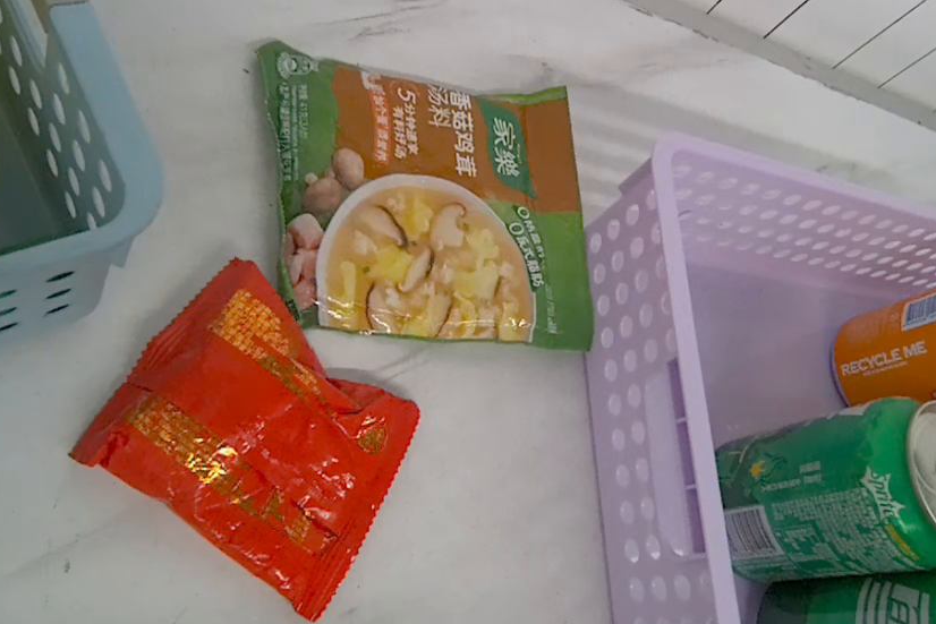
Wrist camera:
Say the depth of the crinkled red foil packet at [264, 445]. No need to be exact. Write numbers in words. Ten inches.
wondering how long the crinkled red foil packet at [264, 445] is
No need to be exact. Write numbers in words. Four inches.
depth from camera for the green snack packet at [430, 219]
No need to be exact. Write numbers in words. Thirteen inches.
